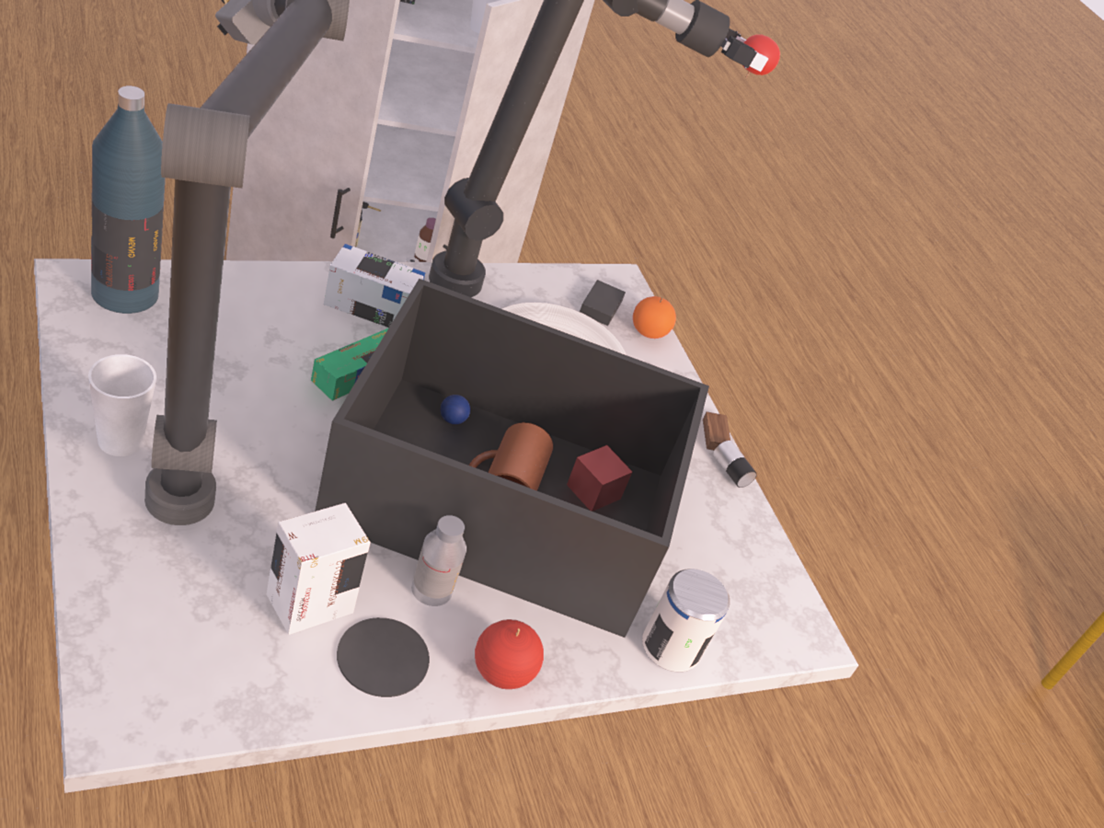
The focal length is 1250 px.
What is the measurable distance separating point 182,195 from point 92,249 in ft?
2.090

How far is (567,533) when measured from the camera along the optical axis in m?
1.405

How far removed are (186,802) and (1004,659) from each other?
181.6 centimetres

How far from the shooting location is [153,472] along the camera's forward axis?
1.445 meters

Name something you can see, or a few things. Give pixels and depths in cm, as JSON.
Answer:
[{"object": "can", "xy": [685, 620], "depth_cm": 140.8}, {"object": "block", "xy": [715, 430], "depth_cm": 178.5}]

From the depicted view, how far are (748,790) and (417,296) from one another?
1334 millimetres

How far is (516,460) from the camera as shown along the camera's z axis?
1.561 metres

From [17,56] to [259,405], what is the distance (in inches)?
98.51

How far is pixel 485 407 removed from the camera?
1.709 m

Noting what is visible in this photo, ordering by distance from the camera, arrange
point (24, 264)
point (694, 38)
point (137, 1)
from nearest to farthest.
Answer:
point (694, 38), point (24, 264), point (137, 1)

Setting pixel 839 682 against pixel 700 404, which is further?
pixel 839 682

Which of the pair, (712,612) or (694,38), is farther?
(694,38)

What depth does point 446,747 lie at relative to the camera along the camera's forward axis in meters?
2.321

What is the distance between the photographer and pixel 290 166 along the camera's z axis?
261.1 centimetres

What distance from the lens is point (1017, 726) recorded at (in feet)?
8.915

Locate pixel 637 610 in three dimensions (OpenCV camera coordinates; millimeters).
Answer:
(99, 230, 1456)

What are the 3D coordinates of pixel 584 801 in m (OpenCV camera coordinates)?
(0.061, 0.720, 2.312)

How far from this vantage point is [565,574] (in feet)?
4.752
